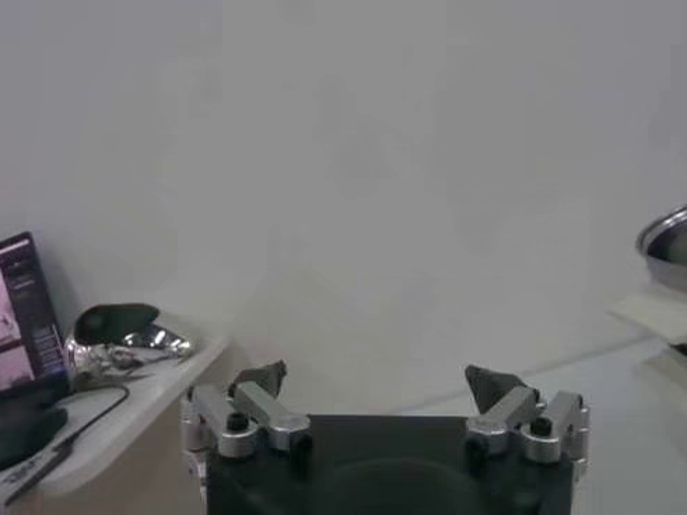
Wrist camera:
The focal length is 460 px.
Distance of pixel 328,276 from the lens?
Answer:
70.2 cm
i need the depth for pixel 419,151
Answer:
65.2 cm
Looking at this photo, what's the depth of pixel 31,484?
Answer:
39.9 cm
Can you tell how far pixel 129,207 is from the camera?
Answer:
72.3 cm
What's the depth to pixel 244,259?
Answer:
71.5 cm
